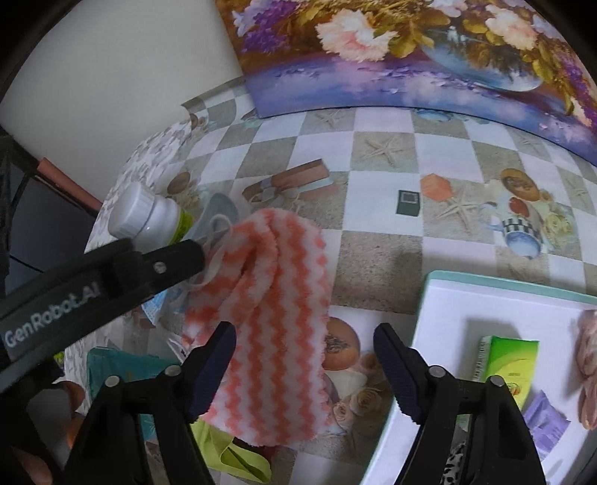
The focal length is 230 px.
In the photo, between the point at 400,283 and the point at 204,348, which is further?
the point at 400,283

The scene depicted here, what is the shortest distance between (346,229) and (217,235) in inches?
4.08

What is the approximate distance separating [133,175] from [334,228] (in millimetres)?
496

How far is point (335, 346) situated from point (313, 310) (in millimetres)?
37

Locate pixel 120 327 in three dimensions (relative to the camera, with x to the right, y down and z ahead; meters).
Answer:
(-0.260, 0.093, 0.243)

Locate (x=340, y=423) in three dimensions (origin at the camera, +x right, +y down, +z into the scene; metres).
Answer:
(0.028, 0.117, 0.136)

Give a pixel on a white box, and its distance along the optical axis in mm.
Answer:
(484, 316), 124 mm

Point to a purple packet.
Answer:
[544, 413]

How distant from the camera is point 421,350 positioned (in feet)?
0.44

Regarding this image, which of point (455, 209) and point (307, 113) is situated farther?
point (307, 113)

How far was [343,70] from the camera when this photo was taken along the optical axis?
19.5 cm

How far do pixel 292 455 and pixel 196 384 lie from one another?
0.13m

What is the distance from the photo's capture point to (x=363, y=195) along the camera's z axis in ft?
0.62

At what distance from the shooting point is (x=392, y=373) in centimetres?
8.3

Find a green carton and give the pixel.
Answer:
[511, 357]

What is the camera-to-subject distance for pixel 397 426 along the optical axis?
0.392ft

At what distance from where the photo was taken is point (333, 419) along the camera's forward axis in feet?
0.46

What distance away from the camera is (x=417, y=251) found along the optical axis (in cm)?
16.0

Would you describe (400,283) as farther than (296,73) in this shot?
No

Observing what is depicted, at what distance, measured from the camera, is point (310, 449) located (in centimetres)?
13.3

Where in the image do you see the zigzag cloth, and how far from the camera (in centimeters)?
(269, 316), 14.4 centimeters
